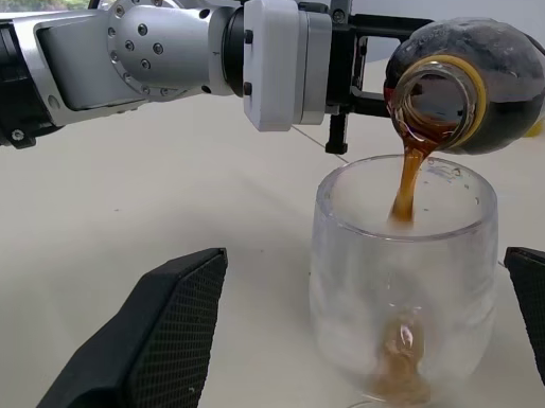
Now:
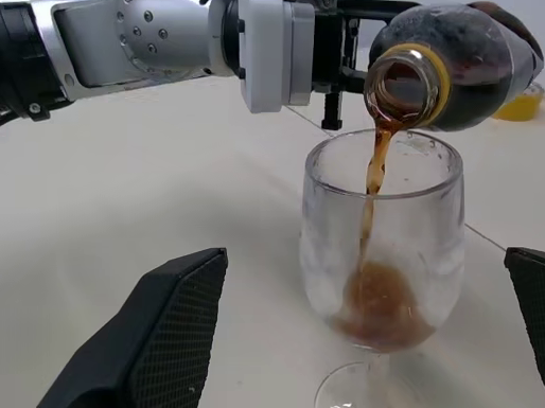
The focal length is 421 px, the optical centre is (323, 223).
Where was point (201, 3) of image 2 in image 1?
[201, 17]
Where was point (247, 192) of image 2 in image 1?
[249, 214]
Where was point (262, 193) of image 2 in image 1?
[265, 215]
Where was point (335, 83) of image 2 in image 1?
[345, 103]
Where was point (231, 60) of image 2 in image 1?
[231, 78]
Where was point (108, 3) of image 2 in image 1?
[99, 19]
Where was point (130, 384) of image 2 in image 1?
on the gripper
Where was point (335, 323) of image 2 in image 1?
[347, 375]
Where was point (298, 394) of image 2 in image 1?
out of view
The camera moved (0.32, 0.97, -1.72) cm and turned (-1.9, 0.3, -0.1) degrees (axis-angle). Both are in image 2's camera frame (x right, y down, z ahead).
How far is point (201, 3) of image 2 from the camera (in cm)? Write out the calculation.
In image 1: (201, 17)
Lens distortion: small
Corrected for the turn = (201, 17) rotated by (1.9, -0.3, 0.1) degrees = (197, -1)
Disparity in x = 197 - 201 = -4 px, too small to triangulate
Depth by eye ≈ 22.9 cm
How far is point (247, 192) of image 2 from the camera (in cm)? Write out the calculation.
In image 1: (249, 214)
Lens distortion: small
Corrected for the turn = (249, 214) rotated by (1.9, -0.3, 0.1) degrees = (247, 200)
Disparity in y = 200 - 192 = 8 px, too small to triangulate
Depth by eye ≈ 43.9 cm
